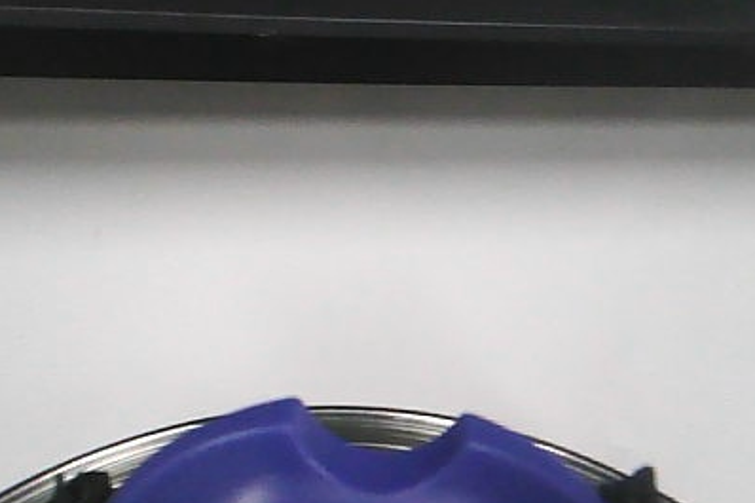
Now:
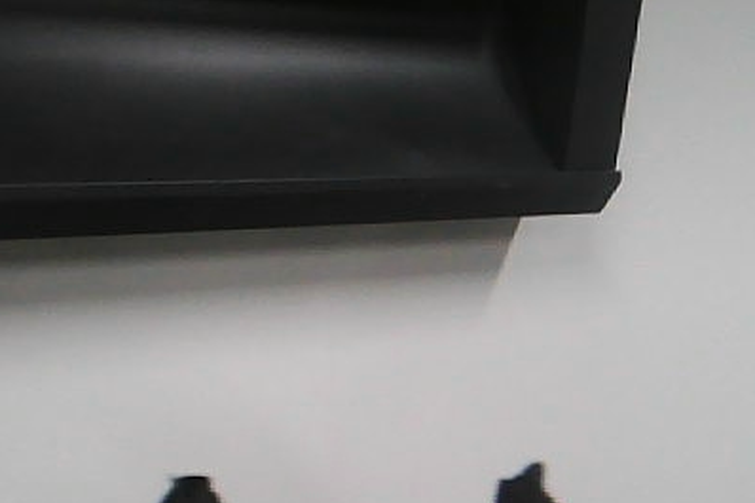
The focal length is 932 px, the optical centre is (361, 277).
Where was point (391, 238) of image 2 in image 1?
[709, 112]
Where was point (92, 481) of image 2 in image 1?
[367, 352]
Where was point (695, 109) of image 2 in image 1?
out of view
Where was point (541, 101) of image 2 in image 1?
out of view
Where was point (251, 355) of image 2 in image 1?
[539, 235]
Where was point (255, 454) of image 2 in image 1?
[532, 342]
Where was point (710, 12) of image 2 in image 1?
out of view
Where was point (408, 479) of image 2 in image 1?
[694, 386]
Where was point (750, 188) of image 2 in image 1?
out of view
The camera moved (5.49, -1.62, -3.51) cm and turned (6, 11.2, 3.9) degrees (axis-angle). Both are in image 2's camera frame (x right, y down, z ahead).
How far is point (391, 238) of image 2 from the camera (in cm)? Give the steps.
Same point in image 1: (709, 112)
Lens distortion: small
With the camera's turn undone = (709, 112) rotated by (-6, -11.2, -3.9) degrees = (502, 201)
Disparity in x = 502 - 391 = 111 px
Pixels from centre = 502 - 361 = 141 px
Depth = (focal length × move right - pixels from centre × move ahead) / disparity = (932 × 5.49 - 141 × (-3.51)) / 111 = (5116.68 - (-494.91)) / 111 = 5611.59 / 111 = 50.6 cm
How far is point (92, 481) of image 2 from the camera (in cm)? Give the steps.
Same point in image 1: (367, 352)
Lens distortion: small
With the camera's turn undone = (367, 352) rotated by (-6, -11.2, -3.9) degrees = (190, 460)
Disparity in x = 190 - 92 = 98 px
Pixels from centre = 190 - 361 = -171 px
Depth = (focal length × move right - pixels from centre × move ahead) / disparity = (932 × 5.49 - (-171) × (-3.51)) / 98 = (5116.68 - 600.21) / 98 = 4516.47 / 98 = 46.1 cm
